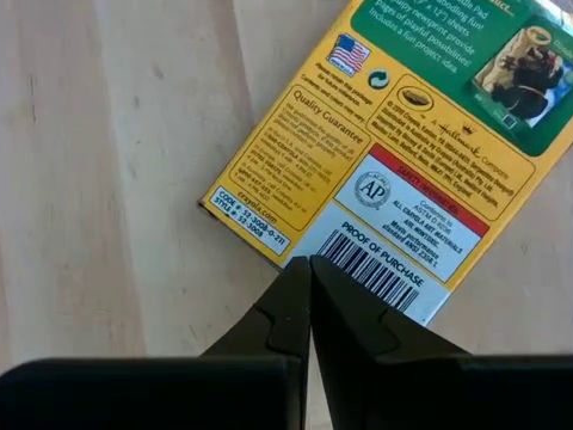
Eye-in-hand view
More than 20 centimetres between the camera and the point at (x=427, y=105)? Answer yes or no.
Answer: no
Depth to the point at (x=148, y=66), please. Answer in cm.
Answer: 11.5 centimetres
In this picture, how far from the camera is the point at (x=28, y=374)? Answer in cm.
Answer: 3.4 centimetres
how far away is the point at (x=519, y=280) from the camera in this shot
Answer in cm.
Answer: 10.7 centimetres
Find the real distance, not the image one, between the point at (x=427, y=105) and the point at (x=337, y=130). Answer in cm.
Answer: 2.4 centimetres
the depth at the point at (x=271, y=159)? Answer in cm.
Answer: 10.4 centimetres
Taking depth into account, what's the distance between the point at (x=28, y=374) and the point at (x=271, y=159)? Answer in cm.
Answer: 7.8 centimetres
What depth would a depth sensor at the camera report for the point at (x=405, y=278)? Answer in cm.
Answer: 9.8 centimetres
